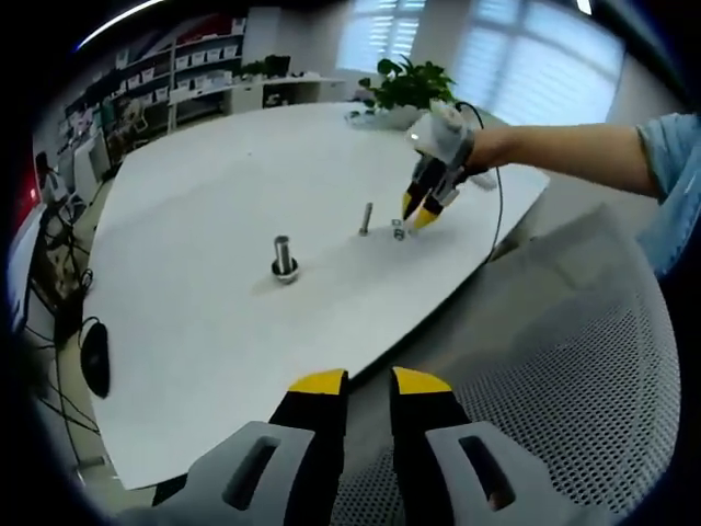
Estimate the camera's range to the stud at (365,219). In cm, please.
About 37.2 cm from the camera.

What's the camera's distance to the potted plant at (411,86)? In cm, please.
Depth: 71.4 cm.

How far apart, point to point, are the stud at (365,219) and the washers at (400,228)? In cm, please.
Around 8.3 cm, point to point.

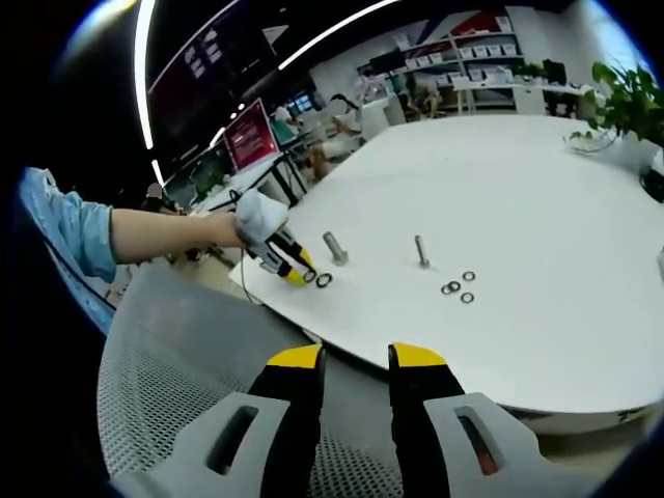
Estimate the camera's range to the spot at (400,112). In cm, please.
About 350.0 cm from the camera.

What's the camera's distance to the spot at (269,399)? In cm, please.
Depth: 6.0 cm.

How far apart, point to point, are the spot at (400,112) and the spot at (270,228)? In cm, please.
Around 424.6 cm, point to point.

